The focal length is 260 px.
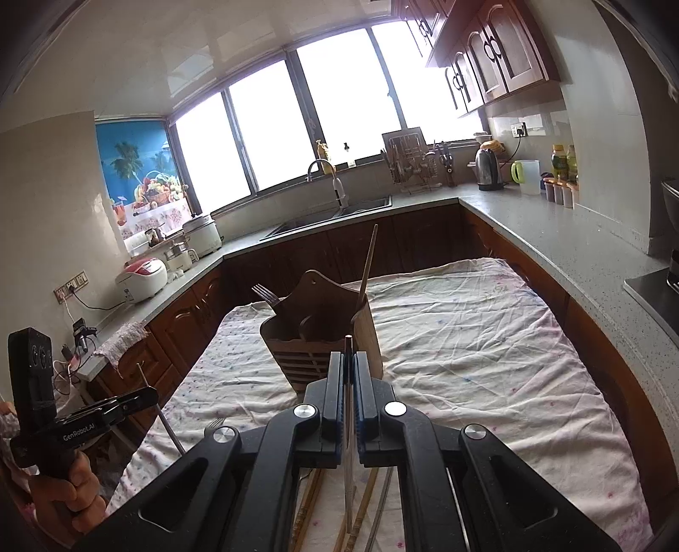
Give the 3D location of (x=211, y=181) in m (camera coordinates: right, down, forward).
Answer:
(-1.252, -1.023, 2.062)

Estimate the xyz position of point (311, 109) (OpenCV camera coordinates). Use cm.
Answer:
(-26.0, -142.2, 167.4)

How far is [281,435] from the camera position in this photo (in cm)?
6.6

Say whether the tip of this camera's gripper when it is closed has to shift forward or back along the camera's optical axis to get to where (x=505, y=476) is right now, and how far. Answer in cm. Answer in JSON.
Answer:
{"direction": "back", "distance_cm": 8.3}

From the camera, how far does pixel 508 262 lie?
0.697 metres

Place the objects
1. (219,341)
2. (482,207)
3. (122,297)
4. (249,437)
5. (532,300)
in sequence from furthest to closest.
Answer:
1. (122,297)
2. (482,207)
3. (219,341)
4. (532,300)
5. (249,437)

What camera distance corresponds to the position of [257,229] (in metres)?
2.038

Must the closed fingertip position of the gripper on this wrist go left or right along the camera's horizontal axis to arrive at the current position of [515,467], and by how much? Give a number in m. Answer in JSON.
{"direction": "right", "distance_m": 0.044}

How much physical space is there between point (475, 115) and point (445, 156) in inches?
24.57

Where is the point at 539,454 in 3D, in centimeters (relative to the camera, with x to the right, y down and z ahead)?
(22.0, 18.4, 18.9)

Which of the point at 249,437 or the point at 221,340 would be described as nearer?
the point at 249,437

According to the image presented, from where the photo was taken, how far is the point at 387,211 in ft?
4.131

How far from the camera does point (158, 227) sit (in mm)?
1712

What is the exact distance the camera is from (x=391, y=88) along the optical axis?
1.503 metres

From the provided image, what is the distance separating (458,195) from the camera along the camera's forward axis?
119.8cm

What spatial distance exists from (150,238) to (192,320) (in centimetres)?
88.6

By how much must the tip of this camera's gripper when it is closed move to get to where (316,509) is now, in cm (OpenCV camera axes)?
(-3.4, 21.5, 9.4)

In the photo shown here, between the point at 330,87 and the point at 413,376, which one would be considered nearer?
the point at 413,376

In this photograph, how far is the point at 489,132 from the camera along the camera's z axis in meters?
1.500

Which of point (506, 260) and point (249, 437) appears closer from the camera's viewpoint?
point (249, 437)

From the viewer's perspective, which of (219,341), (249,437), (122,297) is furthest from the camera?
(122,297)

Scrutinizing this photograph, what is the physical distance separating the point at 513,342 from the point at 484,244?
0.672 m

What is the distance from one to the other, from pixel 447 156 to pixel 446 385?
149.9cm

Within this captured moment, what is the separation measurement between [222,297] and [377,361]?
1371mm

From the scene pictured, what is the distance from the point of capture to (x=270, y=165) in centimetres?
195.8

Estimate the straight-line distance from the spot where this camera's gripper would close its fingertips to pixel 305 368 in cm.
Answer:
25.9

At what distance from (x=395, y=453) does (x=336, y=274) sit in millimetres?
1424
